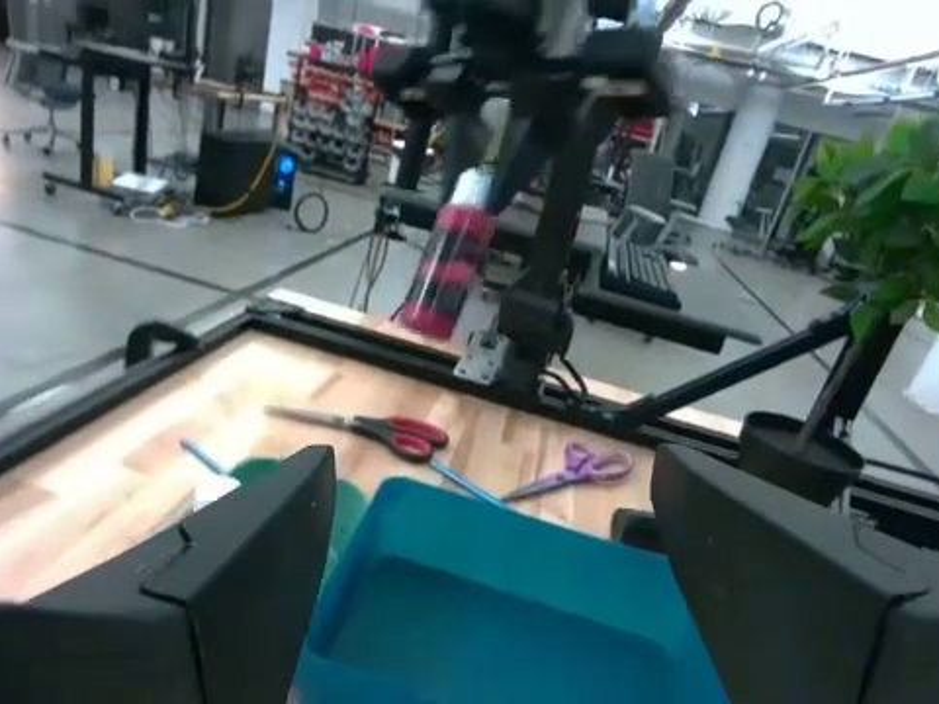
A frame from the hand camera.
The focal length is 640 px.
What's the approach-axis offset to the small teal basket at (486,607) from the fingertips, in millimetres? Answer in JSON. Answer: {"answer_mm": 288}
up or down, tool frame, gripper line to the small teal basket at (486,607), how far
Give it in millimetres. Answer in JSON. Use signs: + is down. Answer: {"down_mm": 284}
